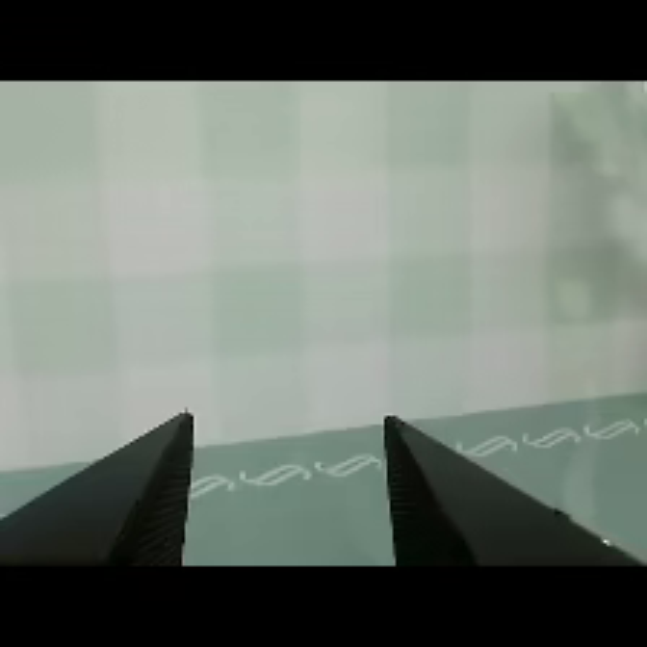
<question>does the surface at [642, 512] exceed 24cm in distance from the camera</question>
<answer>Yes.</answer>
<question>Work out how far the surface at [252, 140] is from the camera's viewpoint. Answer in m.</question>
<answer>0.282</answer>
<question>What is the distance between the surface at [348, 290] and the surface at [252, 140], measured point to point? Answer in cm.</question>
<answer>7.5</answer>
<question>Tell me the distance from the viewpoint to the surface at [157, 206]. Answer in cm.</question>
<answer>27.7</answer>
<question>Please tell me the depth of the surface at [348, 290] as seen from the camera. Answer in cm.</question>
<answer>30.3</answer>
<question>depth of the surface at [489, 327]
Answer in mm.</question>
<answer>322</answer>
